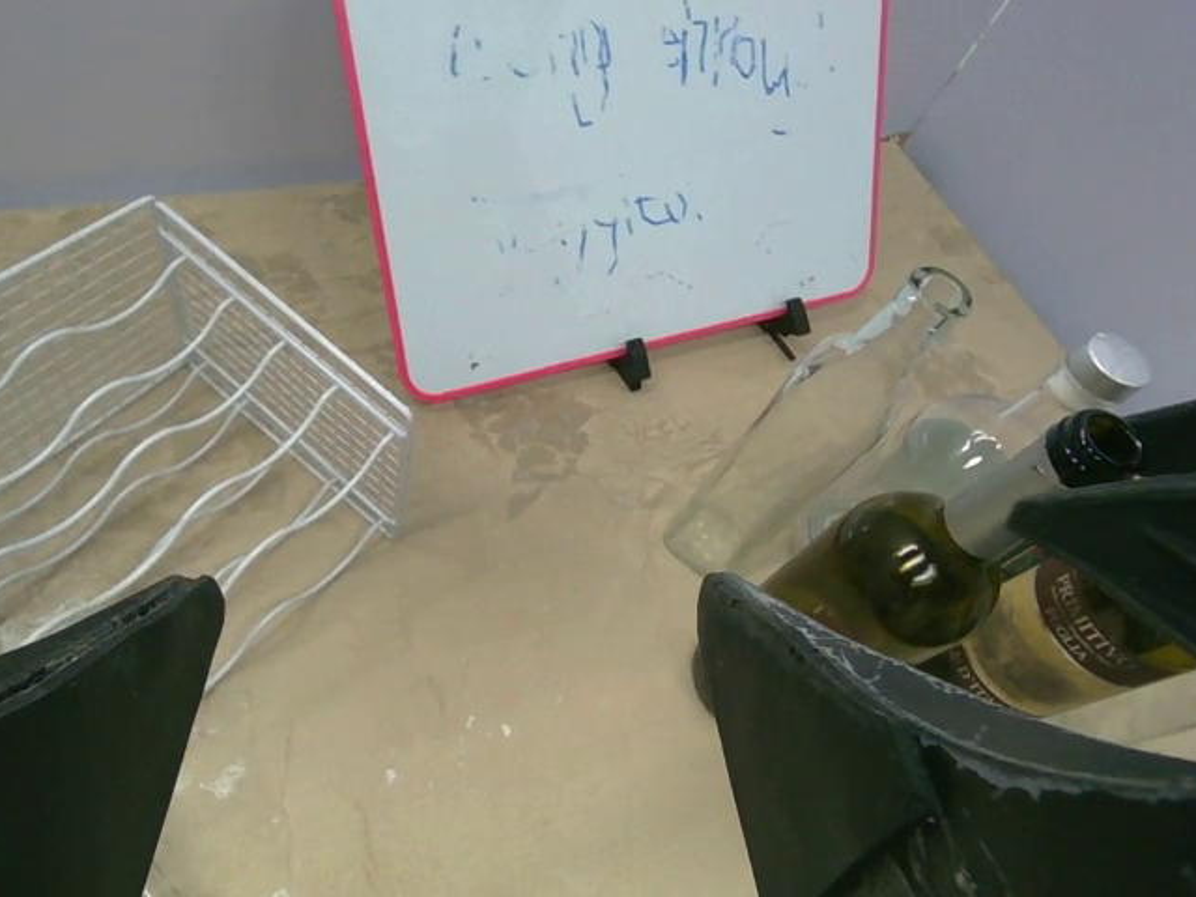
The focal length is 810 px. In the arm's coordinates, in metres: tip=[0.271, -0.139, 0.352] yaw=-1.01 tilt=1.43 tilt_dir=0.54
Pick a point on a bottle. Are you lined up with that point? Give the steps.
Bottle: at (823, 421)
Spot straight below the gripper: (367, 856)
Gap right in the picture ≈ 0.207 m
Gap up in the picture ≈ 0.183 m
Picture right, in the arm's axes = (cos(yaw), sin(yaw)) = (cos(-1.01), sin(-1.01)) = (0.532, -0.847)
Picture up, in the arm's axes = (-sin(yaw), cos(yaw)) = (0.847, 0.532)
Move = gap right · picture right + gap up · picture up = 0.207 · (0.532, -0.847) + 0.183 · (0.847, 0.532) = (0.265, -0.078) m
Target = tip + move = (0.271, -0.139) + (0.265, -0.078) = (0.536, -0.217) m
Length of the move = √(0.265² + (-0.078)²) = 0.276 m
Lined up (within 0.02 m)? 0.276 ≥ 0.02, so no
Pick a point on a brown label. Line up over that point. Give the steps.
Brown label: at (1075, 630)
Spot straight below the gripper: (367, 856)
Gap right in the picture ≈ 0.331 m
Gap up in the picture ≈ 0.087 m
Picture right, in the arm's axes = (cos(yaw), sin(yaw)) = (cos(-1.01), sin(-1.01)) = (0.532, -0.847)
Picture up, in the arm's axes = (-sin(yaw), cos(yaw)) = (0.847, 0.532)
Move = gap right · picture right + gap up · picture up = 0.331 · (0.532, -0.847) + 0.087 · (0.847, 0.532) = (0.250, -0.234) m
Target = tip + move = (0.271, -0.139) + (0.250, -0.234) = (0.521, -0.373) m
Length of the move = √(0.250² + (-0.234)²) = 0.342 m
Lined up before the move (within 0.02 m)? 0.342 ≥ 0.02, so no
